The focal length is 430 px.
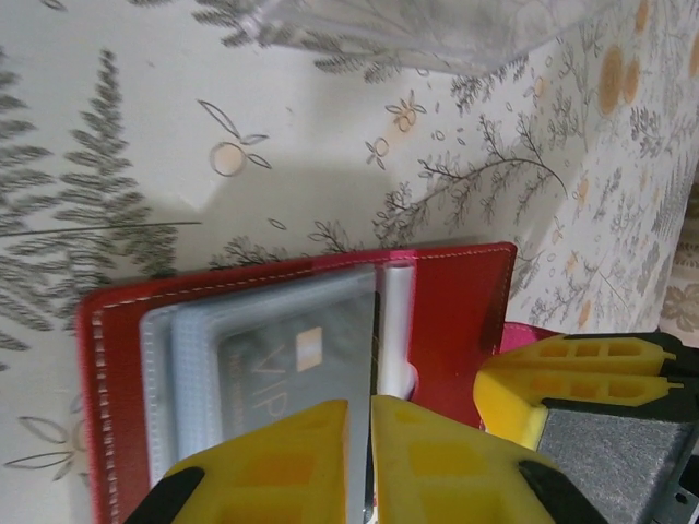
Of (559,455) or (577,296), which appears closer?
(559,455)

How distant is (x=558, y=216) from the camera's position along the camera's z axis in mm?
245

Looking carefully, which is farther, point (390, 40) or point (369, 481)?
point (369, 481)

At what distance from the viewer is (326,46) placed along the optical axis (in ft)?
0.366

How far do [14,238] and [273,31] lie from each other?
0.231 feet

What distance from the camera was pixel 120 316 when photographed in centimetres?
8.6

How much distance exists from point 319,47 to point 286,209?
43mm

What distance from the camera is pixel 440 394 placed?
170 millimetres

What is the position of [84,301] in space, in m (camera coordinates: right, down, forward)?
(-0.054, 0.008, 0.084)

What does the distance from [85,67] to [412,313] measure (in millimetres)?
114

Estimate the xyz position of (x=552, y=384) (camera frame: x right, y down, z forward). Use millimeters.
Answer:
(67, 41, 143)

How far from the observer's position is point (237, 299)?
0.328 ft

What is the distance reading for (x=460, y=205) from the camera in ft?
0.564

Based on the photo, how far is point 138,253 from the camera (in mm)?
91

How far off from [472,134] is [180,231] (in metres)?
0.119

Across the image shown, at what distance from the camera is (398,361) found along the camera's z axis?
149 millimetres

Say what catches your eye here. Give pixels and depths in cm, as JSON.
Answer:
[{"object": "dark credit card", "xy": [284, 366], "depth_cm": 10.8}]
